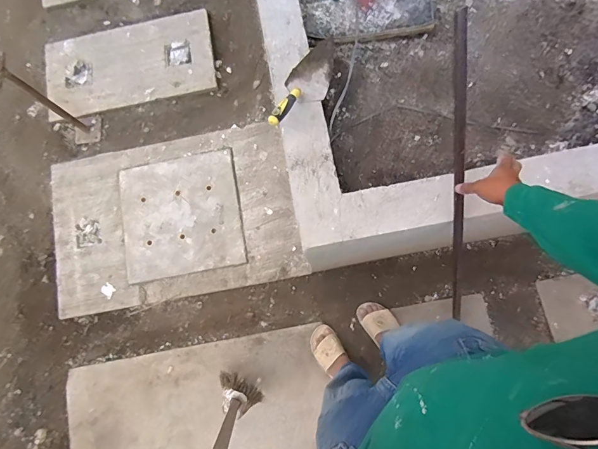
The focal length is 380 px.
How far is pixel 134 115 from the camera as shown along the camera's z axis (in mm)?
1674

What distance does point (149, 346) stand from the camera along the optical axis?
149.2 cm

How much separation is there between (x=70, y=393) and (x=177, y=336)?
45.2 cm

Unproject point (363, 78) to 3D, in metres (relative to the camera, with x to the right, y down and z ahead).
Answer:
(0.189, -0.425, 1.119)

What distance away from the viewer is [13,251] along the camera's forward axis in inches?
61.56

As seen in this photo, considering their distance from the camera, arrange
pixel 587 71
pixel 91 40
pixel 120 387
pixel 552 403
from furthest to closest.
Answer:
pixel 91 40 > pixel 120 387 > pixel 587 71 > pixel 552 403

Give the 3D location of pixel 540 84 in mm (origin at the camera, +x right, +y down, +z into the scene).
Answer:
(671, -388, 1064)

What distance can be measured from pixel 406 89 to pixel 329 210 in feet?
1.477

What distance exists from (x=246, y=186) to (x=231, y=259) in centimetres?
30.7

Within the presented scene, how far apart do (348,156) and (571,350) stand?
32.98 inches

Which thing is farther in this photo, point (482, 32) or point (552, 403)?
point (482, 32)

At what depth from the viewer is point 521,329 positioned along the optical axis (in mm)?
1406

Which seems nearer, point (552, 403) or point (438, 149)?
point (552, 403)

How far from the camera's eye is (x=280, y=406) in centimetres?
143.4

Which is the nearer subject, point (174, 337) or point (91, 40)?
point (174, 337)

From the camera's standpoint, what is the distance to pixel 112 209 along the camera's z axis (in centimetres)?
156.7

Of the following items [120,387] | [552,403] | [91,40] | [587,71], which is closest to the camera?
[552,403]

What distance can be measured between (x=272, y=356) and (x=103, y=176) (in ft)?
3.351

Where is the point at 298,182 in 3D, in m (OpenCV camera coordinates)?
(-0.002, -0.102, 0.937)

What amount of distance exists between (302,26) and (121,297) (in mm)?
1194

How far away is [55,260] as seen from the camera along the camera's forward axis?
61.61 inches

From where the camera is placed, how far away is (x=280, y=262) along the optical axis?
150.3cm

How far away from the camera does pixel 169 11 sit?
1803 mm
